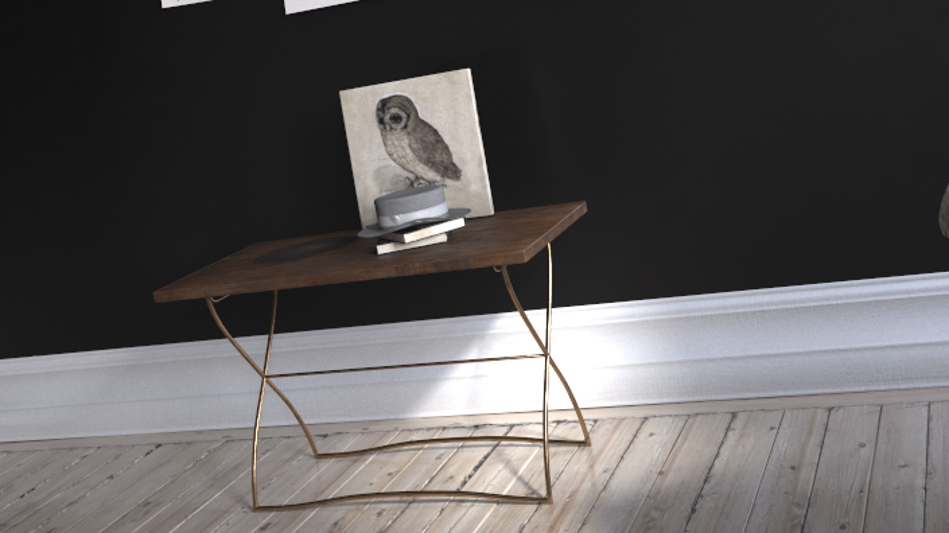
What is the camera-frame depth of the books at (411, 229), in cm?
337.9
